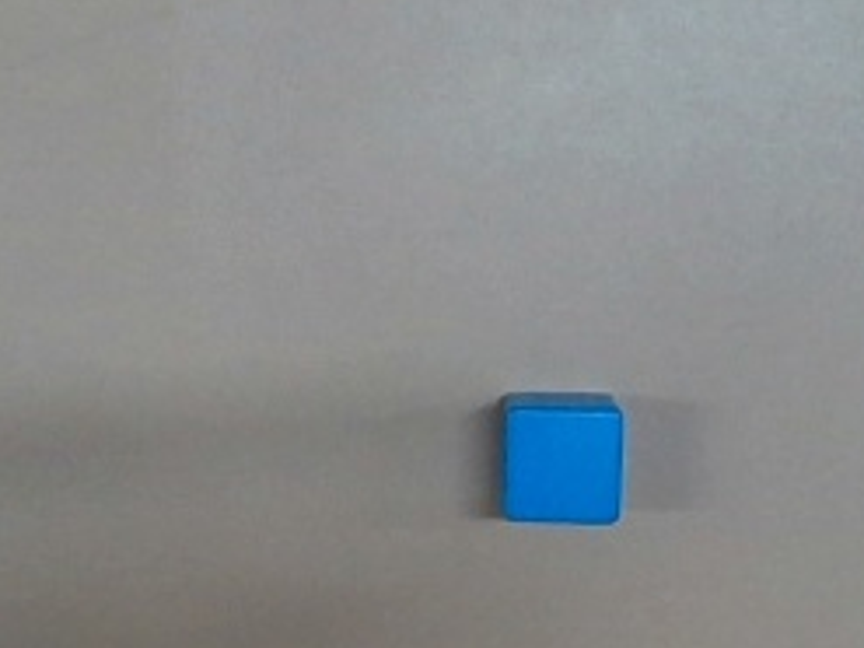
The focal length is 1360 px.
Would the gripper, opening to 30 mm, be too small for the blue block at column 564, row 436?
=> yes
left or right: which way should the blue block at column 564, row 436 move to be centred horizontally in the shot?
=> left
